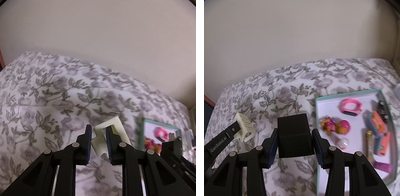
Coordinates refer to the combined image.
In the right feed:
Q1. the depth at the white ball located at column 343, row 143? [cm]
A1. approx. 14.6 cm

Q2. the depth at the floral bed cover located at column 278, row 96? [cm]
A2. approx. 35.9 cm

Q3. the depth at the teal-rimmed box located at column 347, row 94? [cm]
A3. approx. 25.8 cm

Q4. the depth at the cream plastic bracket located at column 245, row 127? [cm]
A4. approx. 13.5 cm

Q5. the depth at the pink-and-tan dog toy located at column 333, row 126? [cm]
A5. approx. 21.7 cm

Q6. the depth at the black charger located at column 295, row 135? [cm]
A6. approx. 9.6 cm

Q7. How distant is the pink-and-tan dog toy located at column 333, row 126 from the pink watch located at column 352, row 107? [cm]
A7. approx. 9.4 cm

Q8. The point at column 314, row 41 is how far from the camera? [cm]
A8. approx. 37.1 cm

